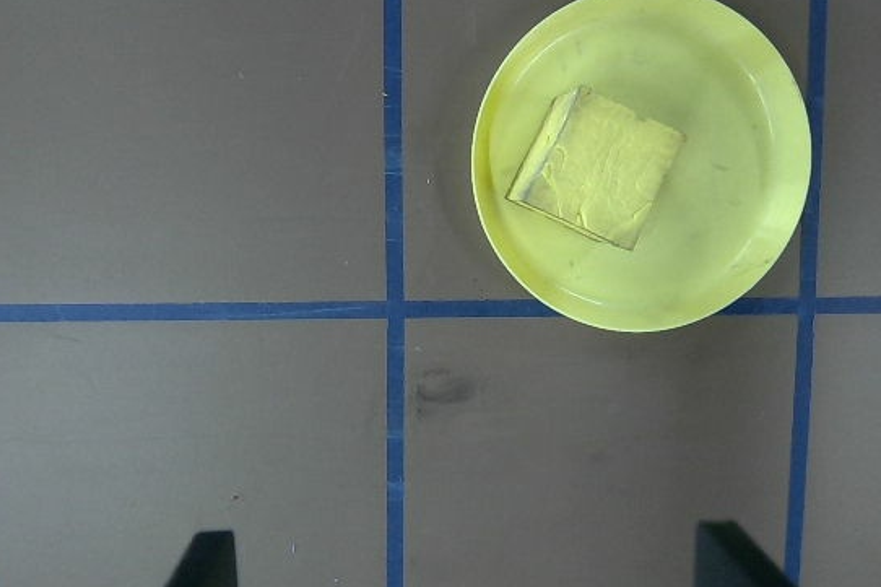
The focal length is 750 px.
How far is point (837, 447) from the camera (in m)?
0.443
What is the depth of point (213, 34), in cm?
41.0
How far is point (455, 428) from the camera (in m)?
0.435
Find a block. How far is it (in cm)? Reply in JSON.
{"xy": [595, 169], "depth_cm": 37.2}
